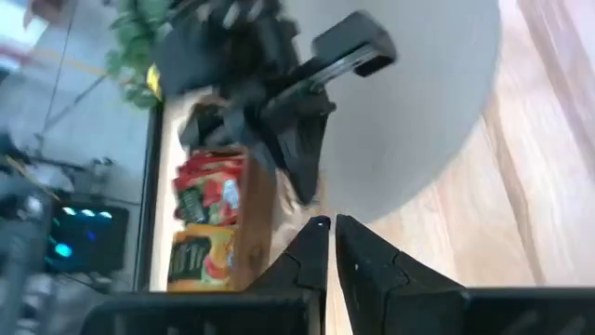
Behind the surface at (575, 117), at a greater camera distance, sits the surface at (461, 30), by 6.0 cm.
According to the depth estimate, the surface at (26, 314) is 212.8 cm from the camera.
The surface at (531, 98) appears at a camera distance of 22.5 cm.
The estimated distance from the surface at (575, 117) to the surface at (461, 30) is 11.7 cm.
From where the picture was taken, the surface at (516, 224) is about 21.3 cm away.
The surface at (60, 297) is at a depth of 218.4 cm.
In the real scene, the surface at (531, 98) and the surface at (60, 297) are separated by 292.0 cm, point to point.
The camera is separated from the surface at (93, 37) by 347.6 cm.
